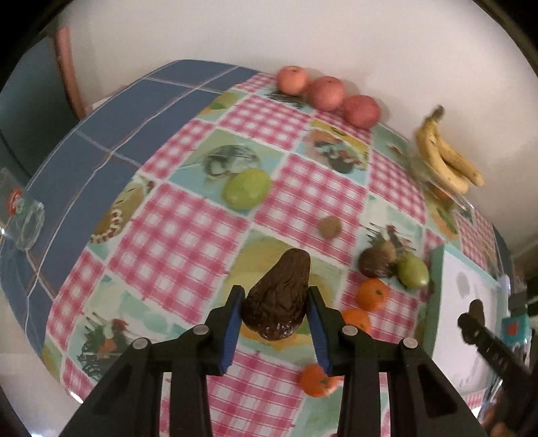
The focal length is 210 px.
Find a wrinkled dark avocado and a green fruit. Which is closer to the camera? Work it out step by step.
Wrinkled dark avocado: pixel (273, 310), depth ≈ 9.3 cm
Green fruit: pixel (247, 188), depth ≈ 19.7 cm
Comparison: 9.3 < 19.7
Closer to the camera: wrinkled dark avocado
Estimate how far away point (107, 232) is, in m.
0.177
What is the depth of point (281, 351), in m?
0.168
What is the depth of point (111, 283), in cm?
15.9
